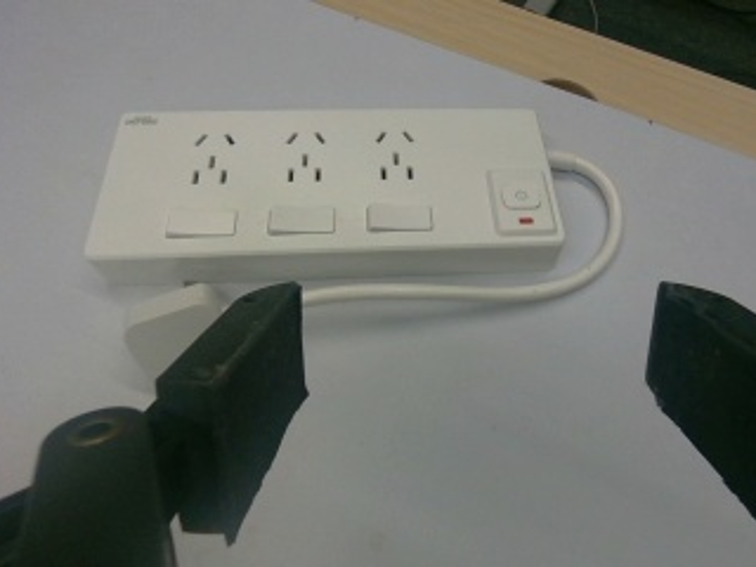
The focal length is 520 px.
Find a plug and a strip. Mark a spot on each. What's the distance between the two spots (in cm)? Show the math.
Plug: pixel (164, 322), depth ≈ 19.3 cm
Strip: pixel (324, 187), depth ≈ 24.5 cm
Gap across the image ≈ 7.8 cm
Depth gap = 24.5 - 19.3 = 5.2 cm
Straight-line distance = √(gap across the image² + depth gap²) = √(7.8² + 5.2²) = 9.4 cm
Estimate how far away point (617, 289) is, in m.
0.252
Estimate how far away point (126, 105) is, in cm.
29.3
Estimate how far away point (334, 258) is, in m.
0.233
